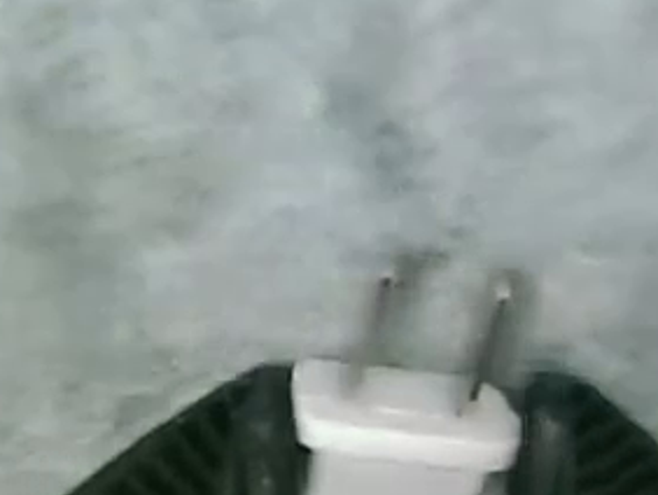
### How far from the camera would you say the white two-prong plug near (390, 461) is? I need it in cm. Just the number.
11.4

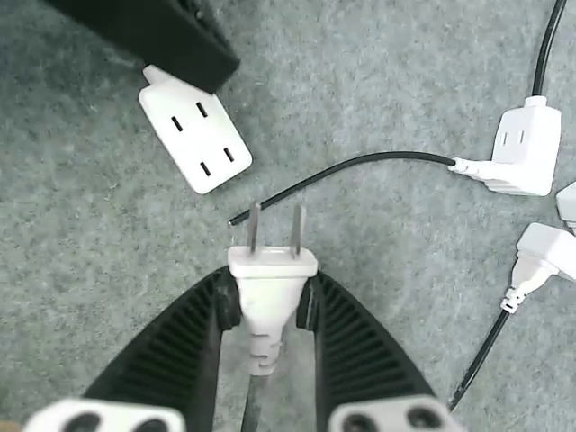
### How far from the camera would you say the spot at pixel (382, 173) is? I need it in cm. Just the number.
22.6

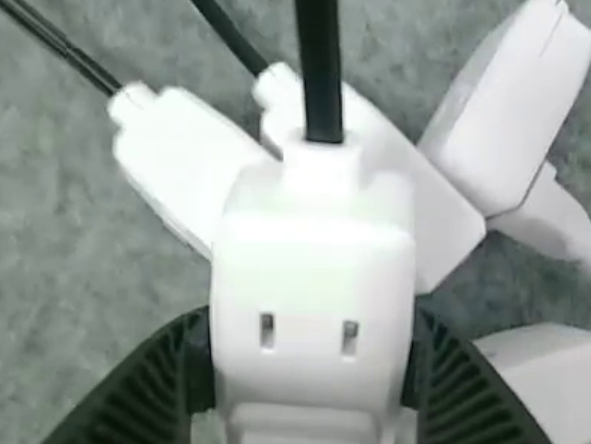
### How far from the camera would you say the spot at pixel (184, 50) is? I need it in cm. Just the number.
16.7

